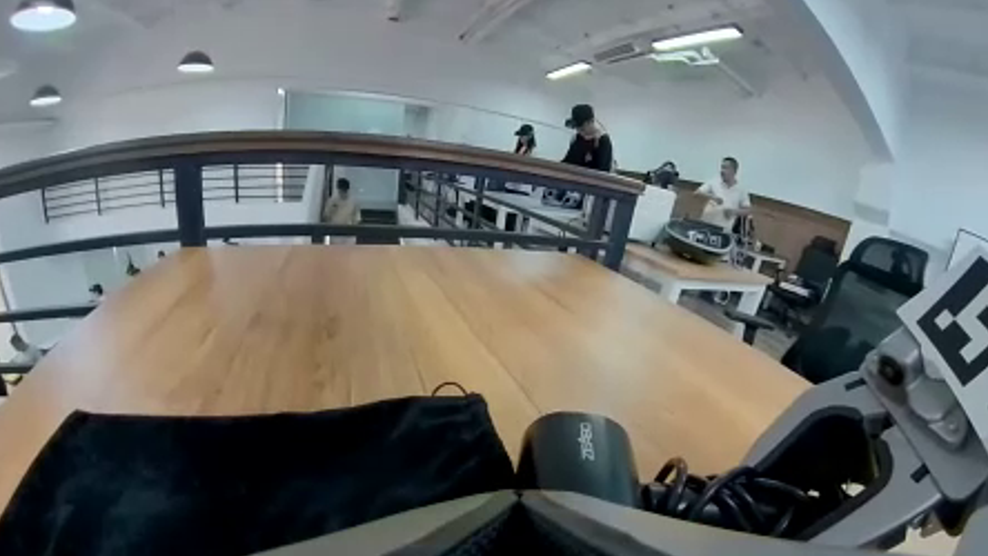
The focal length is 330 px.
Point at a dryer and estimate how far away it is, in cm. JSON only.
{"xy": [581, 448], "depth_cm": 14.1}
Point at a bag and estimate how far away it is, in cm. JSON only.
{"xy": [219, 499], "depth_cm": 15.4}
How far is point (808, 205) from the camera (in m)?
2.998
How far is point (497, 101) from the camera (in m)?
5.277
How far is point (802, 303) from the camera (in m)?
2.951
